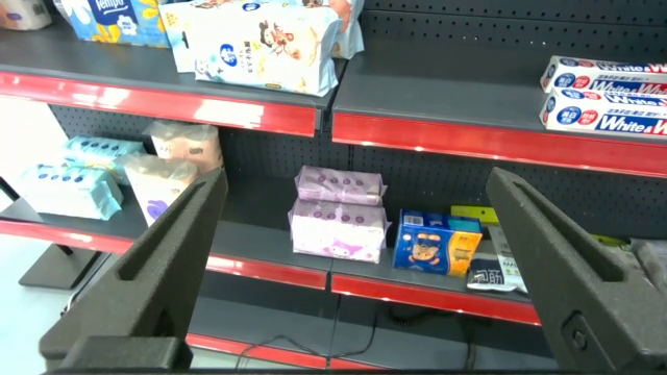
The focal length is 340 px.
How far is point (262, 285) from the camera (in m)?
1.099
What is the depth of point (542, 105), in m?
0.490
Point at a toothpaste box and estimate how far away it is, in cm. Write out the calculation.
Location: (615, 114)
Opposite edges: (602, 134), (605, 93)
Apparent size = √((605 − 602)² + (134 − 93)²) = 41 px
Actual size ≈ 5.1 cm
Distance = focal length × actual size ÷ apparent size = 340 × 5.1 ÷ 41 = 42.3 cm
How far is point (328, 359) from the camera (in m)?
0.948
